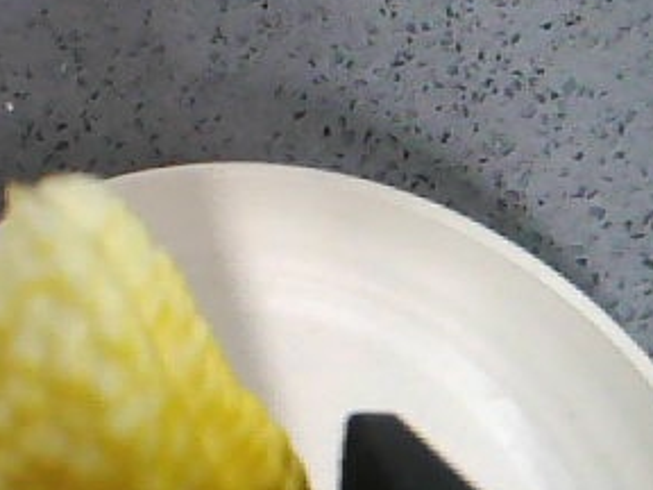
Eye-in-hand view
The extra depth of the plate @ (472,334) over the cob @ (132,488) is 13.8 centimetres.
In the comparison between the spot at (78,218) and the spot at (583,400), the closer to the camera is the spot at (78,218).
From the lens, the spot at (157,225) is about 23.4 centimetres away.
